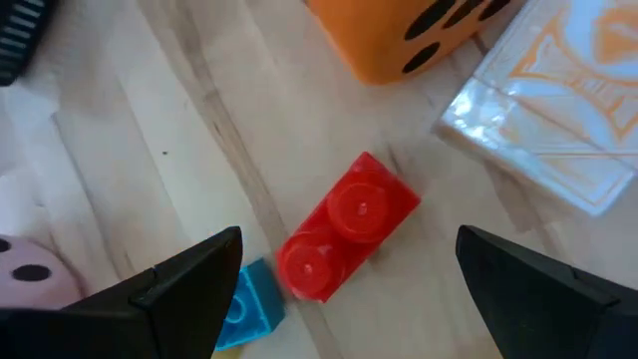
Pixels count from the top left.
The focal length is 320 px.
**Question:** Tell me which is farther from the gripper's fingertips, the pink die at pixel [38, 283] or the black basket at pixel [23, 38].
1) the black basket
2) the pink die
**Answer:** 1) the black basket

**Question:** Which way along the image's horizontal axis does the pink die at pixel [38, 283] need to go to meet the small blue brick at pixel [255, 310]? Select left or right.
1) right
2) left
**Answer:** 1) right

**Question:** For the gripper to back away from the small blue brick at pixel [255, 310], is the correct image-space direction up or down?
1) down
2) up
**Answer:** 2) up

